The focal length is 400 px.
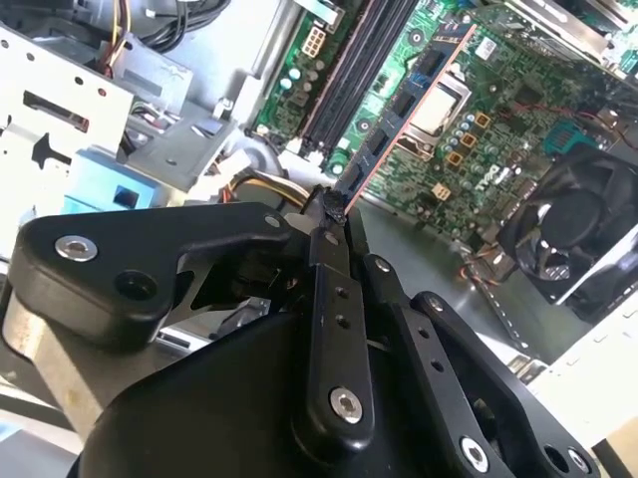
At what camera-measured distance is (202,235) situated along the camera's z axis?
91mm

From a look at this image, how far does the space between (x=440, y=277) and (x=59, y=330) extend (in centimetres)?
27.6

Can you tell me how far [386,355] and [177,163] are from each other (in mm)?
174

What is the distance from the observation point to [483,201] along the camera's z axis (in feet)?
1.193

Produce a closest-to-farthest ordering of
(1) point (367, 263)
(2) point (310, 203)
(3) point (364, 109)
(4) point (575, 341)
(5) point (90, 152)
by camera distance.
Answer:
(1) point (367, 263)
(2) point (310, 203)
(5) point (90, 152)
(4) point (575, 341)
(3) point (364, 109)

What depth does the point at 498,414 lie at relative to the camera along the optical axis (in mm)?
88

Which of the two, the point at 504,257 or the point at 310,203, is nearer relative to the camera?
the point at 310,203

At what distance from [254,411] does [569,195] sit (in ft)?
0.938

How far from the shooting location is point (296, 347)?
0.080 m

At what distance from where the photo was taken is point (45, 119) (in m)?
0.181

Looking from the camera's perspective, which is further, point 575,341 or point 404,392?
point 575,341

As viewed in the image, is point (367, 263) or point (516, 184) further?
point (516, 184)

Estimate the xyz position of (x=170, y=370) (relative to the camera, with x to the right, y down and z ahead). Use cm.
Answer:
(-2.4, 2.1, 6.3)

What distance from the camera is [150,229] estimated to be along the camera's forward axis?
8.4 centimetres

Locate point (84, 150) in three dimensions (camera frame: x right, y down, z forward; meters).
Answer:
(-0.109, -0.041, 0.183)

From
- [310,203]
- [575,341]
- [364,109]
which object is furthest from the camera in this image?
[364,109]

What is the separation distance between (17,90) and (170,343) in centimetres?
15.1

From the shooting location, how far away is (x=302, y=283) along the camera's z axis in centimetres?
10.3

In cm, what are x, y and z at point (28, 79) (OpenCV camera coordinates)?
(-12.8, -7.0, 17.3)

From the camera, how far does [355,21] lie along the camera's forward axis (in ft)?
0.946

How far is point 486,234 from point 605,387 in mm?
328

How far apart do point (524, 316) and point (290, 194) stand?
212 mm

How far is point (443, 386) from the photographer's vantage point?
0.076m
